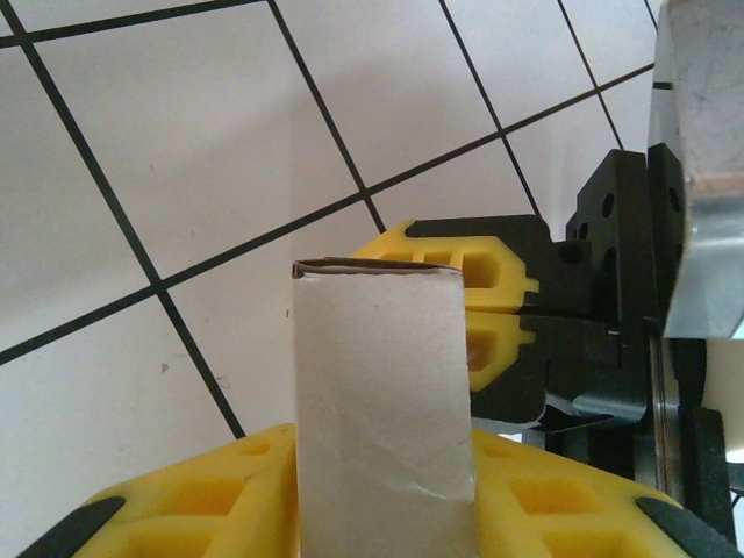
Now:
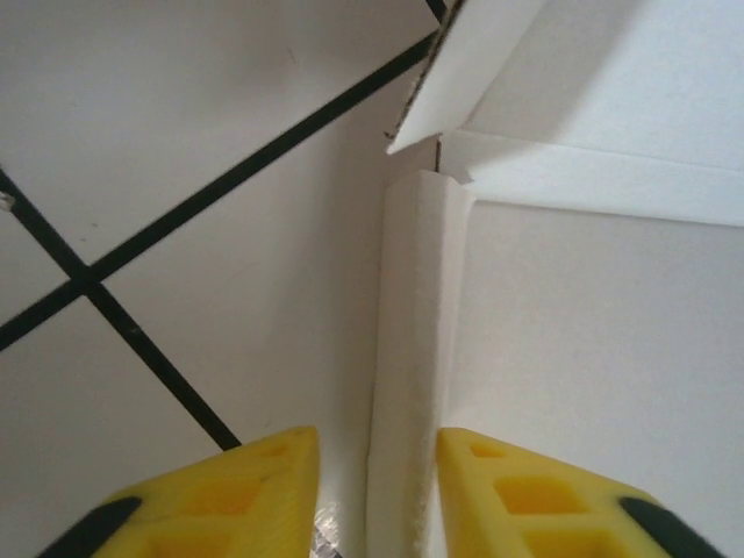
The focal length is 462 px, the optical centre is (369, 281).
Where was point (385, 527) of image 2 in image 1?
out of view
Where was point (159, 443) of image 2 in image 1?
out of view
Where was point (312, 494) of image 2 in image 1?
on the gripper
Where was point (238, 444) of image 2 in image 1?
on the gripper
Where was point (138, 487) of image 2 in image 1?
on the gripper
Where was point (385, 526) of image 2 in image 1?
out of view
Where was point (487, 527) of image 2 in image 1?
on the gripper
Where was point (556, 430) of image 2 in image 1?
out of view
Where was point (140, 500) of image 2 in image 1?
on the gripper
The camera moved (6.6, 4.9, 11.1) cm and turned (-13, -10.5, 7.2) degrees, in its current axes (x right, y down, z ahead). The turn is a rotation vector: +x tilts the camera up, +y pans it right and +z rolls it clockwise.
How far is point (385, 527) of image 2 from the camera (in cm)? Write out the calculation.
Same point in image 1: out of view, so can't triangulate
Estimated depth ≈ 10.2 cm
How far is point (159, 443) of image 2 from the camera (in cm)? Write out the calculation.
Same point in image 1: out of view, so can't triangulate
Estimated depth ≈ 9.8 cm
